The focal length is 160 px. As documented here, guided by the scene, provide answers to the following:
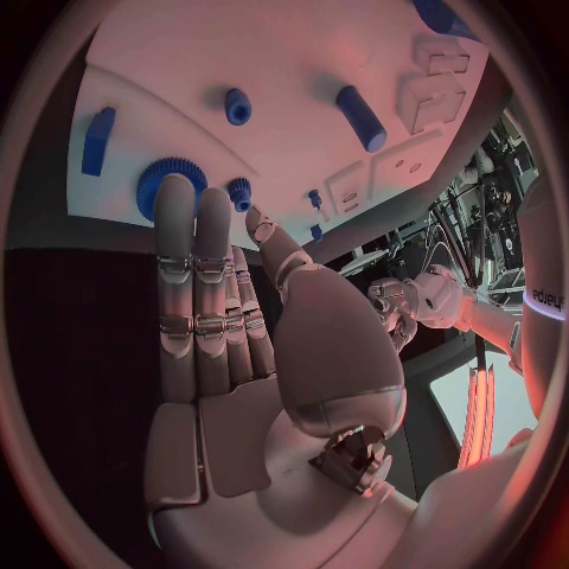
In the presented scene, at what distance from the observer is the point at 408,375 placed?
201.8 centimetres

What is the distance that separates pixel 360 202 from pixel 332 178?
103 millimetres

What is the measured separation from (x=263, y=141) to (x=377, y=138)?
7.6 centimetres

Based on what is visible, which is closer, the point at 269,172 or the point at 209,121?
the point at 209,121

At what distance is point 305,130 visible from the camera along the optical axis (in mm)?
100

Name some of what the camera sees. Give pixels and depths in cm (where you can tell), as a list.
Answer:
- rectangular block (97, 139)
- short cylinder (237, 107)
- large blue gear (152, 183): 8.4 cm
- smaller gear (240, 191): 13.2 cm
- longer peg (360, 116): 6.7 cm

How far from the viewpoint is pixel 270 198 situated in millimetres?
177

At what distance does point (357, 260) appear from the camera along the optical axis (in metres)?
1.503

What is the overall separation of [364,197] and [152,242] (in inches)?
12.53

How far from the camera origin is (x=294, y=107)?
0.261 ft

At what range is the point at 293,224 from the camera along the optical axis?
0.852 ft

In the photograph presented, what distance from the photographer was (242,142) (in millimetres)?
93

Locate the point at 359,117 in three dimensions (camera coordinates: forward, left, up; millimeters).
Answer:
(67, -47, 78)

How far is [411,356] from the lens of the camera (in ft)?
7.721

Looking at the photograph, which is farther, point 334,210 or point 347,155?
point 334,210

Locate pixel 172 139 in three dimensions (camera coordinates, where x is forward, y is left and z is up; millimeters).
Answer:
(74, 71, 76)
